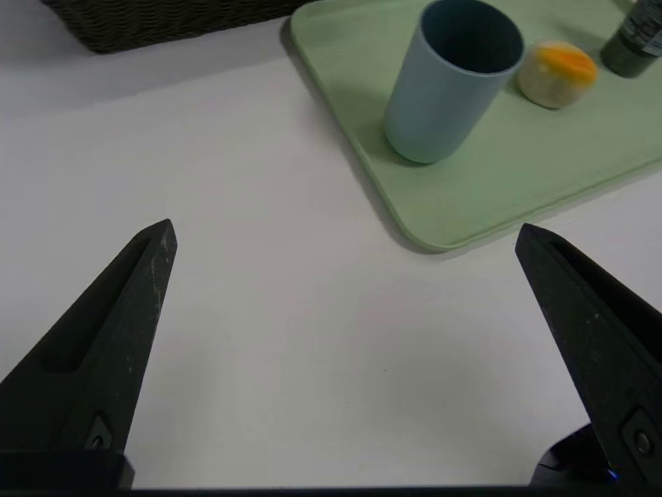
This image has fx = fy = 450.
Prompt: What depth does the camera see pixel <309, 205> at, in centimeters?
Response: about 33.7 cm

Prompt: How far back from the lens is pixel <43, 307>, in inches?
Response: about 10.8 in

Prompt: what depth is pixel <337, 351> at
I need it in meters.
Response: about 0.294 m

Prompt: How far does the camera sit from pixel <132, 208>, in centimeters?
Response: about 31.3 cm

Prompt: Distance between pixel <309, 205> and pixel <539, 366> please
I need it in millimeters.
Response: about 198 mm

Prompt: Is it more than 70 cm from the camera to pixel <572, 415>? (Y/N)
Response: N

